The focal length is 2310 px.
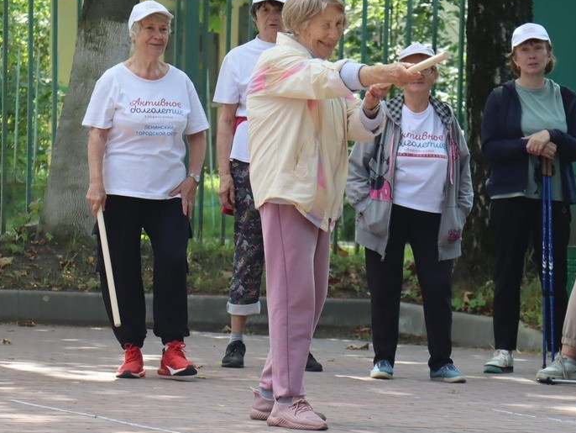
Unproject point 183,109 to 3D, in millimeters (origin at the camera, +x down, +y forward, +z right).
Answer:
(-579, 12528, -567)

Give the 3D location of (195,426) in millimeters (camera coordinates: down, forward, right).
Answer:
(864, 9513, -382)

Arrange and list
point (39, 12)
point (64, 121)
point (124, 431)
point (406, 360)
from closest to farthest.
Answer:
1. point (124, 431)
2. point (406, 360)
3. point (64, 121)
4. point (39, 12)

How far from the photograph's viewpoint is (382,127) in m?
9.55

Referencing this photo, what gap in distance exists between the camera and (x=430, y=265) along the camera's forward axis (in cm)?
1286

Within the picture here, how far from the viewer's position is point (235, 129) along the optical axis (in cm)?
1316

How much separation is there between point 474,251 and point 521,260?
12.5 ft

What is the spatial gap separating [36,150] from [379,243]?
12.9 metres

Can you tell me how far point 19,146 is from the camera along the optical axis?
1190 inches

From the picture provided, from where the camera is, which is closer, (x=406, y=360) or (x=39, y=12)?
(x=406, y=360)

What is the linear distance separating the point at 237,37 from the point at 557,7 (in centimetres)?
1149

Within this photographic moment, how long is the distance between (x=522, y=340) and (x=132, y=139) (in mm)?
4714

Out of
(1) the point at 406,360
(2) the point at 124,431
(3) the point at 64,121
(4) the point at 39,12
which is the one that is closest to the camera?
(2) the point at 124,431

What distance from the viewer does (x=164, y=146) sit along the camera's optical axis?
1238 centimetres

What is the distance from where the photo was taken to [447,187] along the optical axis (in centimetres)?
1288

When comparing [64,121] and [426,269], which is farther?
[64,121]

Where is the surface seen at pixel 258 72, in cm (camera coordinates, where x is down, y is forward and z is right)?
(-59, 954, -12)

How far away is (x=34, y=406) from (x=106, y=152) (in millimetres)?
2434

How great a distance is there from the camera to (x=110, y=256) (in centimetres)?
1240

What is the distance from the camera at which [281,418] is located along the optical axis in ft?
31.5

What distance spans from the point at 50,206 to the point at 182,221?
5.98 m

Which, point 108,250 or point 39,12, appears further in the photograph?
point 39,12

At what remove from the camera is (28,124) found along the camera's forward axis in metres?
18.7
